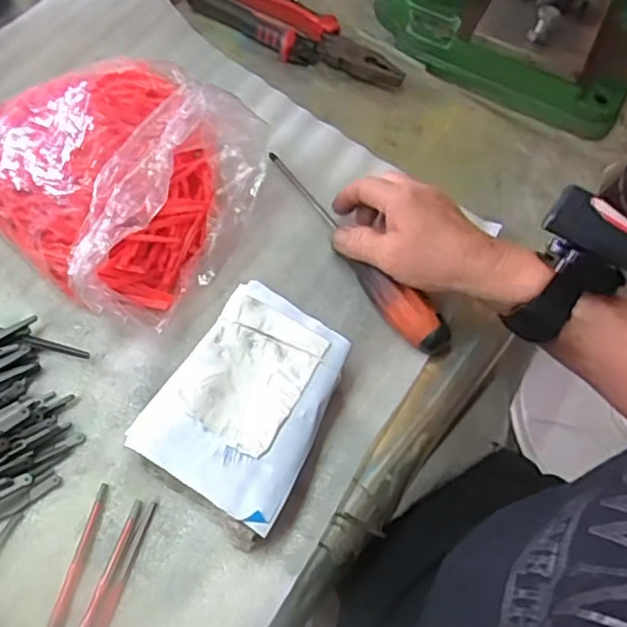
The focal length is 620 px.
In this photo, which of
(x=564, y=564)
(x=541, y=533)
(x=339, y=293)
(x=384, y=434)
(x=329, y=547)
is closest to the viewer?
(x=564, y=564)

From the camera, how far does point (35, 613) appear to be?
315 millimetres

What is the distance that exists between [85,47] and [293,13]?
20.7 centimetres

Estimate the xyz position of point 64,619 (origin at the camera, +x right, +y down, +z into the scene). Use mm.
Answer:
(-133, 163, 317)

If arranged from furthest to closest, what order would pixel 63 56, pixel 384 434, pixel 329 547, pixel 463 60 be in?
1. pixel 463 60
2. pixel 63 56
3. pixel 384 434
4. pixel 329 547

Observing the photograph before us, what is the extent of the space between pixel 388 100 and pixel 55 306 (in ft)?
1.165

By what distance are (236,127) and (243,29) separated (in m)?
0.233

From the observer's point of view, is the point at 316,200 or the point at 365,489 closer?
the point at 365,489

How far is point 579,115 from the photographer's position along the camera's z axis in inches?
24.00

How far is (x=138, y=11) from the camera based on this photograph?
0.539m

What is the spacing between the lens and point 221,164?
1.400 feet

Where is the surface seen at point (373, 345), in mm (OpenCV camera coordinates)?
(39, 22, 441)

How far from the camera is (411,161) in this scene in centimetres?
54.1

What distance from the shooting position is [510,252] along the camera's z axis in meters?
0.398

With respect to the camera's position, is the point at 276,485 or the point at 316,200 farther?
the point at 316,200

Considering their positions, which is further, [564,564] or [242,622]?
[242,622]

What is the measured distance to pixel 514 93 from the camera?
2.005ft

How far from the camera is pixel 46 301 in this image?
0.405m

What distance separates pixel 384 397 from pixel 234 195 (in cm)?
17.1

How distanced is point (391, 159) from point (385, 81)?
0.091 meters

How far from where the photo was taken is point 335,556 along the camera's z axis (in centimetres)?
37.1

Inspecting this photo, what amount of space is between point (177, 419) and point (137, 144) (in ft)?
0.529

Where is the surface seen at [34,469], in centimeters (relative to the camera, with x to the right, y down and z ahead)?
(-16.5, 9.2, 34.4)
